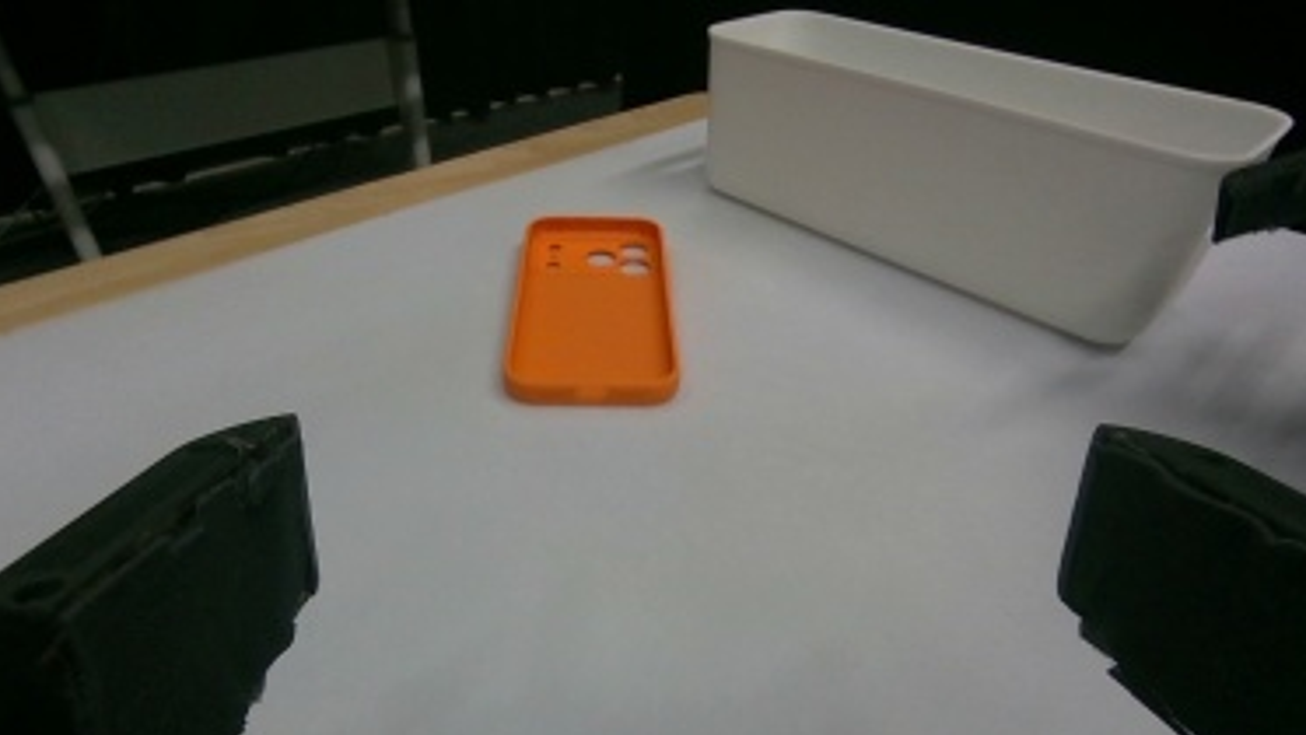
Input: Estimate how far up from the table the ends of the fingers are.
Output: 12.5 centimetres
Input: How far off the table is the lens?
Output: 19.7 centimetres
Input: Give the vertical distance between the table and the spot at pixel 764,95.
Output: 7.0 centimetres
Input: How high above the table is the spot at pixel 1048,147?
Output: 8.4 centimetres
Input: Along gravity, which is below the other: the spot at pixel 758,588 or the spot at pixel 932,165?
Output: the spot at pixel 758,588
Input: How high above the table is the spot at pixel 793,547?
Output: 0.0 centimetres
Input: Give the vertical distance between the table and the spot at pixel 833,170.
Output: 4.2 centimetres
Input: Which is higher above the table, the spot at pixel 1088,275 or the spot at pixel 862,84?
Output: the spot at pixel 862,84
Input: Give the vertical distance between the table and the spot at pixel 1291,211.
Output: 9.0 centimetres
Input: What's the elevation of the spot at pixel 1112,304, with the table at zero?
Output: 2.5 centimetres
